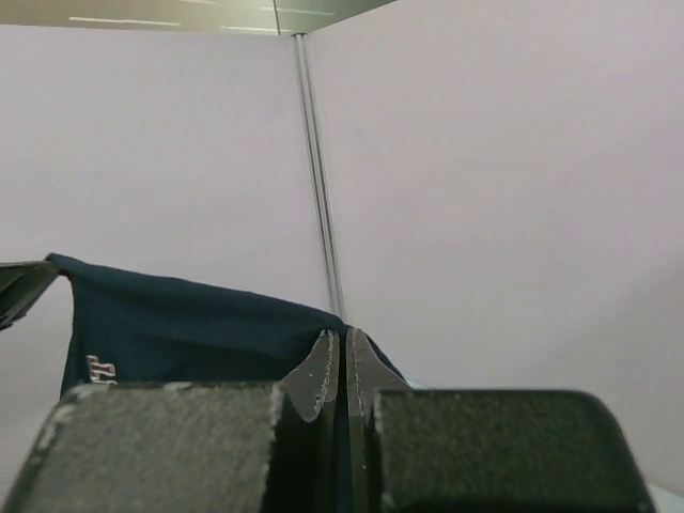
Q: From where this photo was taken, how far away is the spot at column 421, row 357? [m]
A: 1.05 m
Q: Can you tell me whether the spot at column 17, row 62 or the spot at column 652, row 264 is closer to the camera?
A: The spot at column 652, row 264
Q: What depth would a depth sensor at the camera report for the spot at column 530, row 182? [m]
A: 0.71 m
